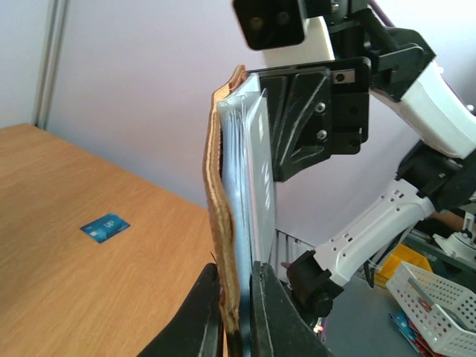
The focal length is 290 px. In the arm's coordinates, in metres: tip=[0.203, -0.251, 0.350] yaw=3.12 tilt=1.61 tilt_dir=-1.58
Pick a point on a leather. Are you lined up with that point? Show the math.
Leather: pixel (217, 187)
Where the gripper would land if lowered vertically: (237, 279)
Error right in the image ≈ -0.018 m
Error up in the image ≈ -0.001 m
Image right, in the arm's axes = (cos(yaw), sin(yaw)) = (cos(3.12), sin(3.12)) = (-1.000, 0.022)
Image up, in the arm's axes = (-sin(yaw), cos(yaw)) = (-0.022, -1.000)
Move = error right · image right + error up · image up = -0.018 · (-1.000, 0.022) + (-0.001) · (-0.022, -1.000) = (0.018, 0.001) m
Goal = tip + move = (0.203, -0.251) + (0.018, 0.001) = (0.221, -0.250) m
Length of the move = √(0.018² + 0.001²) = 0.018 m
Lined up (within 0.02 m)? 0.018 < 0.02, so yes
